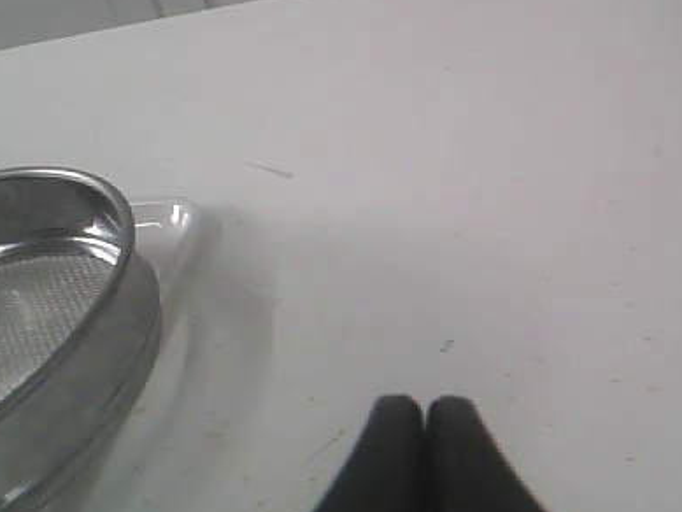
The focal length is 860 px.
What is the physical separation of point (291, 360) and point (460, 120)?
0.197 meters

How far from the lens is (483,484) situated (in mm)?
89

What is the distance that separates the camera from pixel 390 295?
0.387 metres

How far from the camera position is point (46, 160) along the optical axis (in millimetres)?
565

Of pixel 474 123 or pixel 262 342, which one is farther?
pixel 474 123

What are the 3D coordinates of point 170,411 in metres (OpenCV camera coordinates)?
(-0.069, 0.063, 0.362)

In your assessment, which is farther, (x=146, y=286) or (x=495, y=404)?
(x=146, y=286)

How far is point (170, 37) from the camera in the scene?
687 mm

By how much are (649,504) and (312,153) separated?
0.945 feet

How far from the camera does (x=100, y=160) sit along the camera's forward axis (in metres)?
0.549

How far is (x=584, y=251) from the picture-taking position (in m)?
0.380

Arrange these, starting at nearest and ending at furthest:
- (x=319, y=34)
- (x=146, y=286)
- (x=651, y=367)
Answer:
(x=651, y=367) < (x=146, y=286) < (x=319, y=34)

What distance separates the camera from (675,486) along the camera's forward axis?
0.921ft

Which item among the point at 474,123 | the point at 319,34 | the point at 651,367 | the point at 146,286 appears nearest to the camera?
the point at 651,367

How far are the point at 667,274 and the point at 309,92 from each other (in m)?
0.284

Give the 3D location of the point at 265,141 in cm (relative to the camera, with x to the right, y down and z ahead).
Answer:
(-4.5, -6.9, 52.4)

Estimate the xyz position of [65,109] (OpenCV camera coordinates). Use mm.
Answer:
(-190, -102, 618)

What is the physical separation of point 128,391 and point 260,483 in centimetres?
6.5

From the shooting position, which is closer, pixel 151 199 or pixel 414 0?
pixel 151 199

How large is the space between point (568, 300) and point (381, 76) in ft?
0.828

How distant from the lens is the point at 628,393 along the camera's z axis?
314 millimetres

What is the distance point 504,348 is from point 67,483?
0.561 ft

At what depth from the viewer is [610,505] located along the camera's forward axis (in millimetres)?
281
